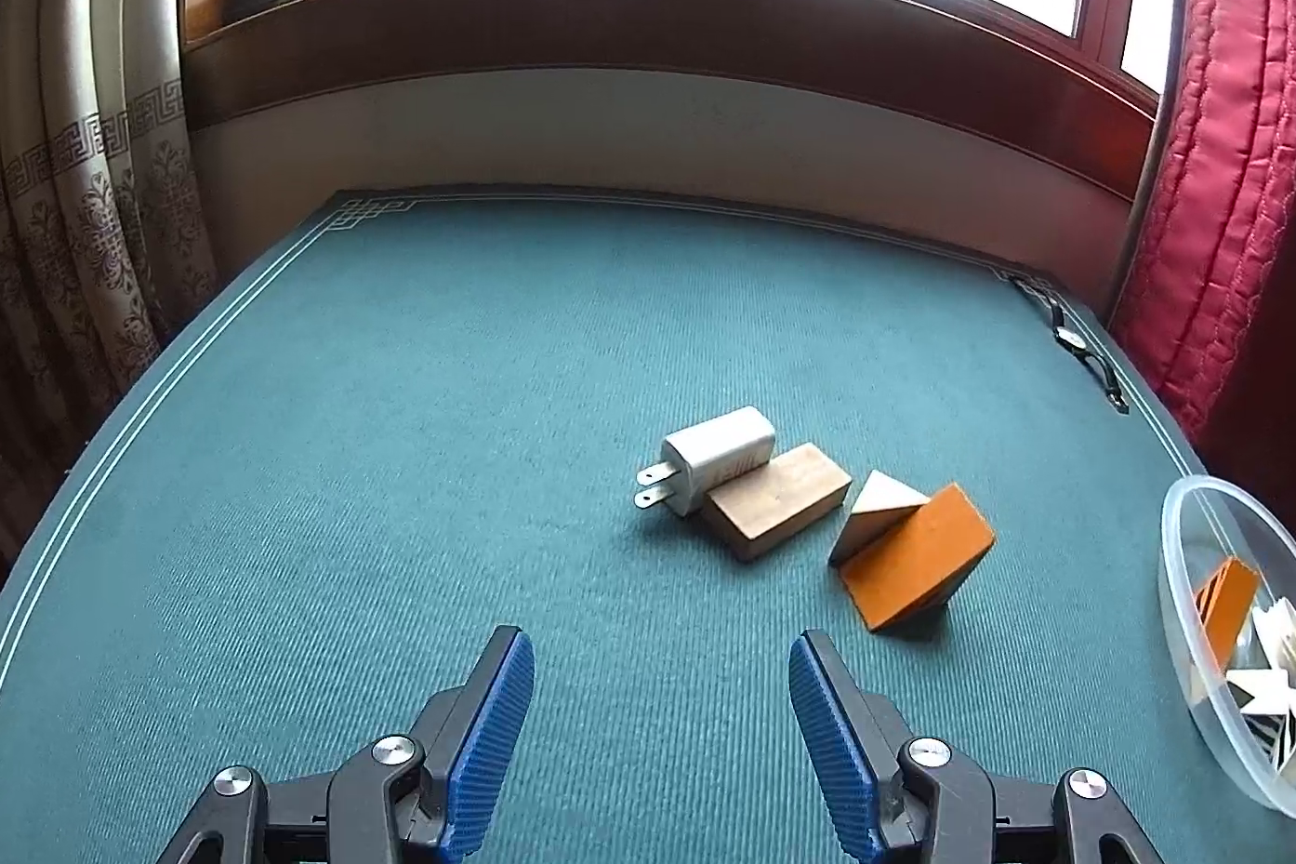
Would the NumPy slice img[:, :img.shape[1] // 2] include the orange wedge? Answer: no
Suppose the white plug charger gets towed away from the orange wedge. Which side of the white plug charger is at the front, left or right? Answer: left
